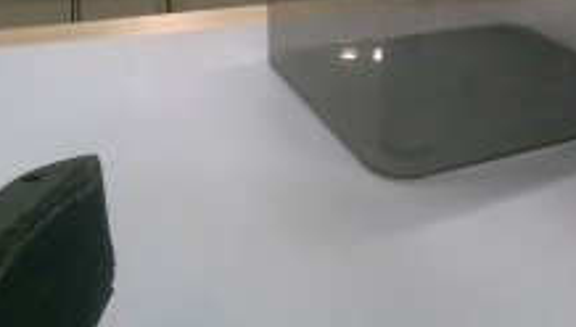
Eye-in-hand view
**Question:** How much distance separates the camera from the point at [572, 3]?
Options: 14.0 cm | 24.8 cm | 43.9 cm | 7.9 cm
**Answer:** 24.8 cm

**Question:** At what distance from the camera does the point at [347, 272] appear?
Options: 56.4 cm | 22.0 cm | 35.2 cm
**Answer:** 22.0 cm

**Question:** What's the distance from my viewpoint to the point at [136, 286]?
Options: 40.6 cm | 77.3 cm | 147.3 cm | 21.3 cm
**Answer:** 21.3 cm

**Question:** distance the point at [389, 11] and the point at [347, 272]
Options: 22.3 cm | 46.9 cm | 10.6 cm | 98.7 cm
**Answer:** 10.6 cm

